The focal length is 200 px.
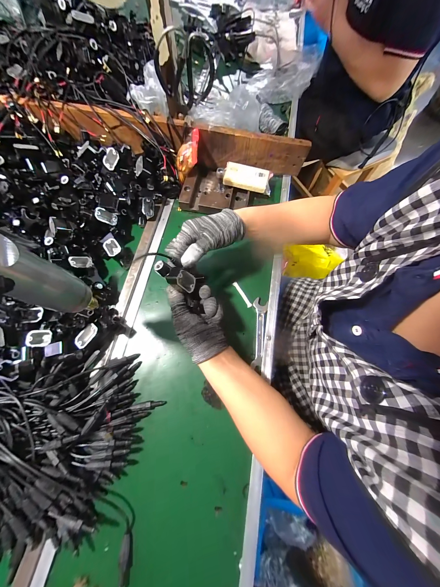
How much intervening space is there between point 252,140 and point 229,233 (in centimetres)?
25.5

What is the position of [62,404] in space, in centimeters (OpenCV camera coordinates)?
(-23.8, 16.7, 29.9)

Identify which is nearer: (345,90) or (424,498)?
(424,498)

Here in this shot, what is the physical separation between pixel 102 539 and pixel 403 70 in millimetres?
1070

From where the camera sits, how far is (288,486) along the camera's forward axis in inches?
9.50

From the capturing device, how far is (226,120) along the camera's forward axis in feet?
1.304

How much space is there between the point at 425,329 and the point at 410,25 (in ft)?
2.453

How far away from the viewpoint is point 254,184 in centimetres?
43.7

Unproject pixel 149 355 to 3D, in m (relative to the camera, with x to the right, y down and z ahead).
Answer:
(-0.127, 0.112, 0.357)

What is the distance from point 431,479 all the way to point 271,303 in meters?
0.274

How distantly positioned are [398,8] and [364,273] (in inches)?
27.05

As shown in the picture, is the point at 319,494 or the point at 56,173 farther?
the point at 56,173

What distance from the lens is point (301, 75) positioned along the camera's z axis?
53.5 cm

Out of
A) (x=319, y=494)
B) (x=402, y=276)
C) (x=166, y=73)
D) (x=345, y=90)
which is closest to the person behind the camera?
(x=402, y=276)

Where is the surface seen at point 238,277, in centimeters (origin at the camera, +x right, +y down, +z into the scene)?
(3.9, -3.2, 40.6)

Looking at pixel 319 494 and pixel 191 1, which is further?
pixel 191 1

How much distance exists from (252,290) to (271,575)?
2.793ft

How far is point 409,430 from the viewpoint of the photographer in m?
0.147

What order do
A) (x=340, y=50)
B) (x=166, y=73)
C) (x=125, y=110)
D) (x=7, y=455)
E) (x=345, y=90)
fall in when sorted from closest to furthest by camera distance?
(x=7, y=455) < (x=166, y=73) < (x=125, y=110) < (x=340, y=50) < (x=345, y=90)

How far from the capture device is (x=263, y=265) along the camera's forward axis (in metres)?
0.413

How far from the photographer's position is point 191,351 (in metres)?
0.282

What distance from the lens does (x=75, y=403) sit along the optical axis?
0.305 m

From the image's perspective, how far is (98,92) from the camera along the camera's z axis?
0.424 meters
